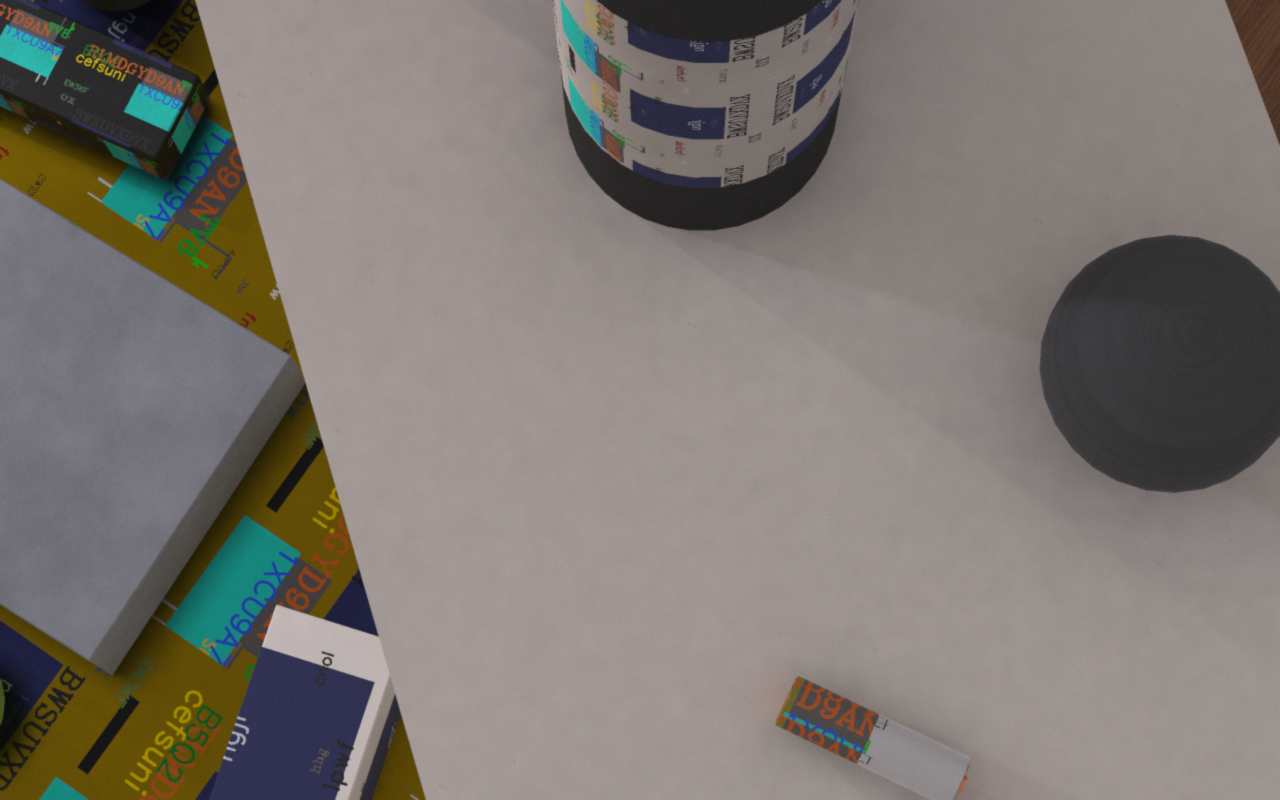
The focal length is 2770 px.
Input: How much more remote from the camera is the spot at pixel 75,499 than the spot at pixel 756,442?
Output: 57.7 centimetres
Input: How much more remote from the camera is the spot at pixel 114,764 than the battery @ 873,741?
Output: 63.7 centimetres
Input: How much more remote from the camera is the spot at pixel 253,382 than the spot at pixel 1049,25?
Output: 56.3 centimetres
